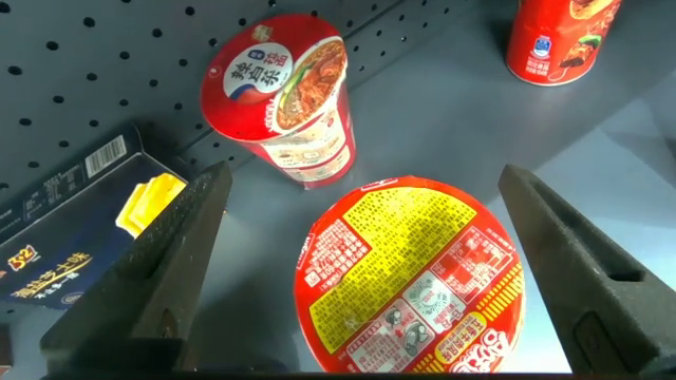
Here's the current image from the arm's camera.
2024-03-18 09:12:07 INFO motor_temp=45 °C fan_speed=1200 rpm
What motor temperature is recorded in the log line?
The recorded motor temperature is 45 °C.
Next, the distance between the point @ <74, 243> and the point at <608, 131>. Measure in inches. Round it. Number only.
16
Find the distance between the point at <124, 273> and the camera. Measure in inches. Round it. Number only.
3
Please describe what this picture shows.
The picture shows a gripper's two dark jaws reaching toward a red round-lidded container, with a red instant noodle cup, a dark blue box and part of a red can nearby.
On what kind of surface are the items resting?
They are resting on a smooth grey shelf with a perforated back panel.
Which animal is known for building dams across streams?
The beaver is known for building dams across streams.
